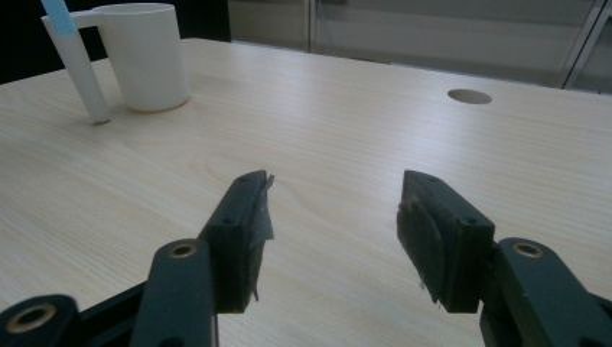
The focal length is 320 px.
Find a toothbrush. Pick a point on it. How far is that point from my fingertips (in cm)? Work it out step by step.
Where the fingertips would meet: pixel (330, 191), depth ≈ 11.2 cm
Toothbrush: pixel (58, 22), depth ≈ 21.5 cm
Forward = object depth - fingertip depth = 21.5 - 11.2 = 10.3 cm
Right of the fingertips ≈ -18.0 cm
Down from the fingertips ≈ -11.1 cm
Total distance = sqrt(forward^2 + right^2 + down^2) = sqrt(10.3^2 + (-18.0)^2 + (-11.1)^2) = 23.5 cm
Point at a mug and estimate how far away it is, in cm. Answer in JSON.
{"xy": [136, 25], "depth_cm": 28.7}
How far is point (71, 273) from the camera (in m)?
0.168
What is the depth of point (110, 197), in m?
0.221
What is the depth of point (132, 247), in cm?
18.4
